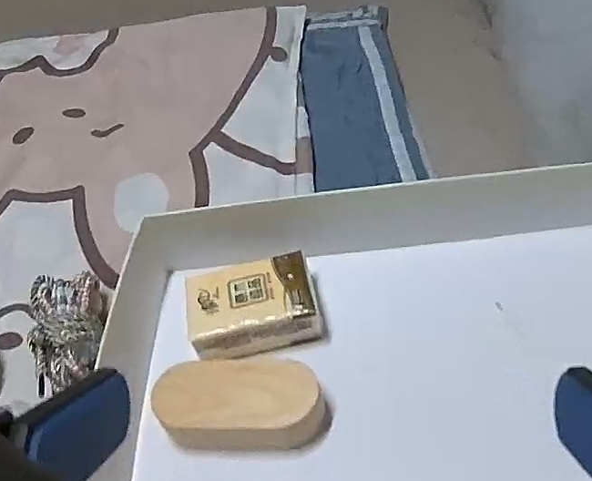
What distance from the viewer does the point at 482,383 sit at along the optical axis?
1.152ft

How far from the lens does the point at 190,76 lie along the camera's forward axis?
0.60 meters

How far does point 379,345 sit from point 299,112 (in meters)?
0.23

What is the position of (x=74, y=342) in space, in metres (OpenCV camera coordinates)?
(-0.132, 0.061, 0.388)

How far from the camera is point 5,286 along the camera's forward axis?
46.4 centimetres

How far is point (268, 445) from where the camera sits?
13.43 inches

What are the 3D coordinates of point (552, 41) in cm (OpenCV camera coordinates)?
(19.6, -15.3, 48.1)

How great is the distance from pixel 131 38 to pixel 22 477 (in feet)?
2.14

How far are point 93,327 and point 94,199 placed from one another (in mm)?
144

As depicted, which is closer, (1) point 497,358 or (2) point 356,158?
(1) point 497,358

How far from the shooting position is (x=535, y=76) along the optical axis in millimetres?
492

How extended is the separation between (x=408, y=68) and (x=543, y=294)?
1.003ft

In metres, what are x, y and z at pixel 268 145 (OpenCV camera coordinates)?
(-0.021, -0.072, 0.513)

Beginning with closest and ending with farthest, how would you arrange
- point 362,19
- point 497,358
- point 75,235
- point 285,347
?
1. point 497,358
2. point 285,347
3. point 75,235
4. point 362,19

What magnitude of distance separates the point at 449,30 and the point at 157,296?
1.376 ft

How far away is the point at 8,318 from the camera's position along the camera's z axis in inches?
17.51

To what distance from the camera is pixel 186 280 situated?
41.0cm

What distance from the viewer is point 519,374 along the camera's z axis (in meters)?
0.35

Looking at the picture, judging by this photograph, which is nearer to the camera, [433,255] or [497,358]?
[497,358]

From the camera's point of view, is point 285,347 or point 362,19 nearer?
point 285,347

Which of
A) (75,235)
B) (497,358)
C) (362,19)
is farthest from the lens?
(362,19)

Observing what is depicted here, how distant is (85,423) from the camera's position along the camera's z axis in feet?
0.36

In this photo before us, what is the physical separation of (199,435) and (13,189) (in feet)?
1.00
